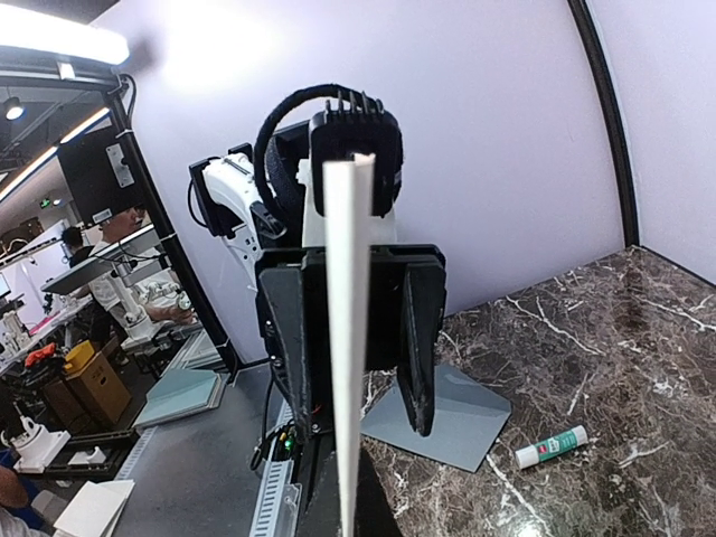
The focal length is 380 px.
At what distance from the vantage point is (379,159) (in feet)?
0.505

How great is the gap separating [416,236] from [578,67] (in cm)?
53.0

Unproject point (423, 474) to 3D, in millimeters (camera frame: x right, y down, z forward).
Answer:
(97, 263, 437)

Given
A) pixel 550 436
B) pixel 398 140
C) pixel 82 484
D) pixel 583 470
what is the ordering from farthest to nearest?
pixel 82 484, pixel 550 436, pixel 583 470, pixel 398 140

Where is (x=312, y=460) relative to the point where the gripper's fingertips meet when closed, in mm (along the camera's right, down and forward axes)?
(-53, 236, 437)

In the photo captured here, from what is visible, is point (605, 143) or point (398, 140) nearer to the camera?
point (398, 140)

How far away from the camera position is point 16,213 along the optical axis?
11.130ft

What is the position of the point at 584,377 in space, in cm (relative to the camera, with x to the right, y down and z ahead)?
(34.2, 15.6, 46.7)

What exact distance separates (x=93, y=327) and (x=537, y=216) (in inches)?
141.55

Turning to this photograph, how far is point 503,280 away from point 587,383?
374mm

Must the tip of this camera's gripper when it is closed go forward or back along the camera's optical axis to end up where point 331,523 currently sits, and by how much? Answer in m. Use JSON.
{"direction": "back", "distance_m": 0.032}

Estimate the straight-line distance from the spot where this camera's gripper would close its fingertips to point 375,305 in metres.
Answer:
0.110

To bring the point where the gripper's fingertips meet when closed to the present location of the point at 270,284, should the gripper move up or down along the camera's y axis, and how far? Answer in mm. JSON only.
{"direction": "up", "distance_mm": 45}

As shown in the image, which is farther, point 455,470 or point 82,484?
point 82,484

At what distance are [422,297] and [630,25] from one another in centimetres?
75.7

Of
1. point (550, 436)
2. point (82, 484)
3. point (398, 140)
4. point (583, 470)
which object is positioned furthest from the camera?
point (82, 484)

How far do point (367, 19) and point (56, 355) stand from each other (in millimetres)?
2708

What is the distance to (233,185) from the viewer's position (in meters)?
0.424

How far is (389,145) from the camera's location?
0.149m

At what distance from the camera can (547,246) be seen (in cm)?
77.8

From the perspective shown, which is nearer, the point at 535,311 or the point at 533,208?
the point at 535,311

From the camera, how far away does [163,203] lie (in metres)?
0.763

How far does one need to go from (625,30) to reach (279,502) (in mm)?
1011

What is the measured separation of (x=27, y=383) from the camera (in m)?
1.903

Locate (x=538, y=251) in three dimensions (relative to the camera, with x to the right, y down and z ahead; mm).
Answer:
(425, -41, 781)

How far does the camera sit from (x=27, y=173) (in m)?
3.330

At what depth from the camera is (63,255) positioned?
10.482ft
